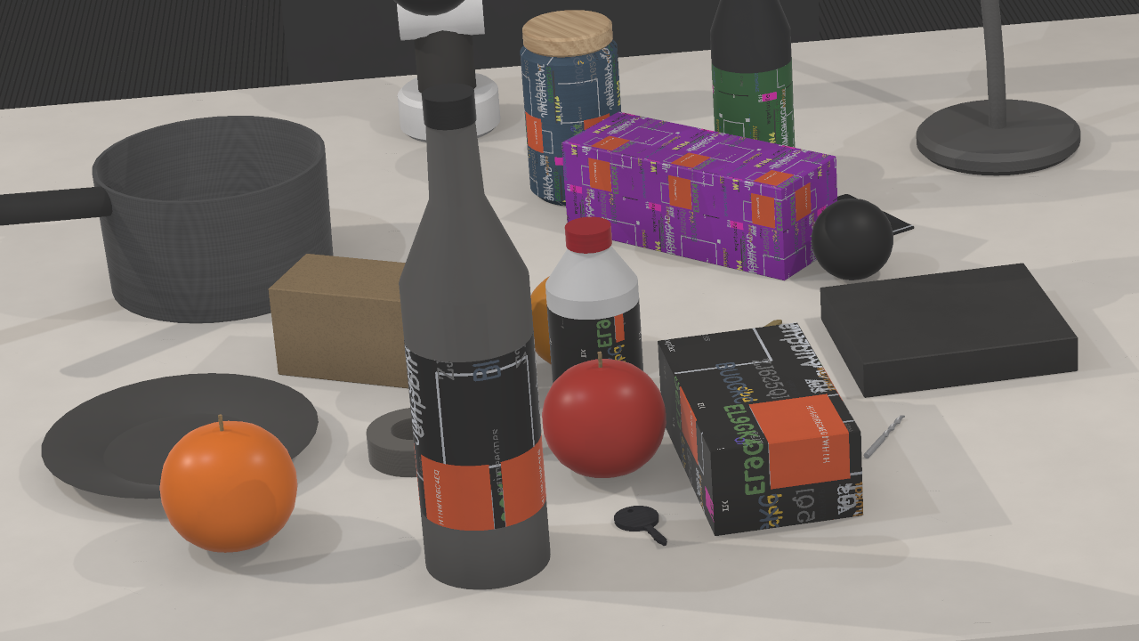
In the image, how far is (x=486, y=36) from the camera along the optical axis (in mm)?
3945

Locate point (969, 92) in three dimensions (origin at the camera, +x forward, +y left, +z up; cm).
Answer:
(254.1, -32.9, 18.8)

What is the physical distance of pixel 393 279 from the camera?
2104 mm

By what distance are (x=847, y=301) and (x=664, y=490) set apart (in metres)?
0.252

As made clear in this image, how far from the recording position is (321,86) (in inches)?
104.48

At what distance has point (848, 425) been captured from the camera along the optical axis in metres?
1.876

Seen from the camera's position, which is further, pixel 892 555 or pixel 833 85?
pixel 833 85

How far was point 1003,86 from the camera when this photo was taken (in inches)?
94.55

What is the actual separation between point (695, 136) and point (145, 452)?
20.02 inches

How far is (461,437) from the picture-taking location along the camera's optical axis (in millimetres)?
1799

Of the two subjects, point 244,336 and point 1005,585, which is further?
point 244,336

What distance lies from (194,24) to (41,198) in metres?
3.610

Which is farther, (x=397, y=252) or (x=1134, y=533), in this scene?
(x=397, y=252)

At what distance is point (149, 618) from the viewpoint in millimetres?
1835

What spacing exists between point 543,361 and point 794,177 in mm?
236

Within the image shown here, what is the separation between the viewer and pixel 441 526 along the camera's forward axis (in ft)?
6.010

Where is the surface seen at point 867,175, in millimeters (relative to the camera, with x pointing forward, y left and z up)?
(2391, -230, 112)

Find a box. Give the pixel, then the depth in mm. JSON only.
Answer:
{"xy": [948, 329], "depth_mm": 2068}

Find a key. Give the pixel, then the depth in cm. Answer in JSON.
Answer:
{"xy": [640, 521], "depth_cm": 189.9}
